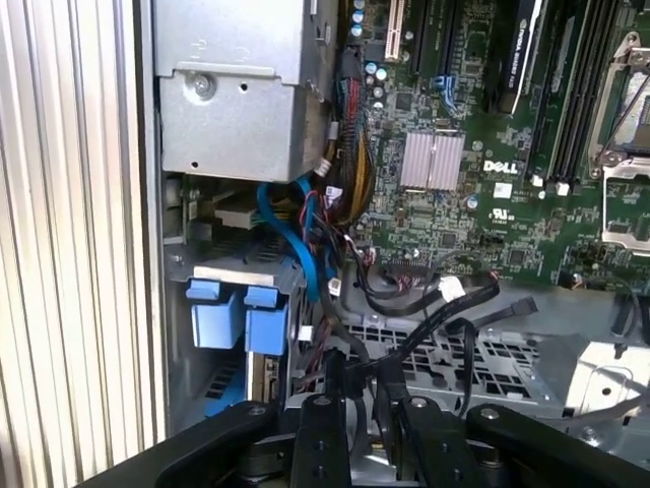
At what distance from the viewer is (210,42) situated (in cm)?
17.3

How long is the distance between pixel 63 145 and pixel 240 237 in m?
0.23

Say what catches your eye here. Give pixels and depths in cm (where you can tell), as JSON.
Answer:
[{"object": "perforated metal plate", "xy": [447, 356], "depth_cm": 32.9}, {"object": "ribbed silver heat sink", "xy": [432, 162], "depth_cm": 30.8}, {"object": "flat blue ribbon cable", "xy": [289, 239]}]

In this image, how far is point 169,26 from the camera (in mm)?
172

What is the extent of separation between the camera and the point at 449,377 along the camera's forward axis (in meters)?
0.30

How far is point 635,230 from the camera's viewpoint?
0.31 metres

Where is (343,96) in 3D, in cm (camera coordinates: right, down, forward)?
(1.1, -9.2, 24.1)

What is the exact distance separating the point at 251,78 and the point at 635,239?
288mm

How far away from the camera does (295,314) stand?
0.24 metres

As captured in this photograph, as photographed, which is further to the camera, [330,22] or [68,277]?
[68,277]

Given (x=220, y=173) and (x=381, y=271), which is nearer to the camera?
(x=220, y=173)

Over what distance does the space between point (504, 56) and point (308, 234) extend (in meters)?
0.16

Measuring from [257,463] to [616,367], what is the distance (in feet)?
0.88

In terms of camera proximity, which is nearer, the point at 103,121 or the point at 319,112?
the point at 319,112

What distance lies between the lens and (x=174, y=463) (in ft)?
0.27

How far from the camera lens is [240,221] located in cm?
25.9

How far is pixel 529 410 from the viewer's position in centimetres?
27.8

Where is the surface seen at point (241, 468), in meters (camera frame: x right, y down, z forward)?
(-0.021, 0.055, 0.101)
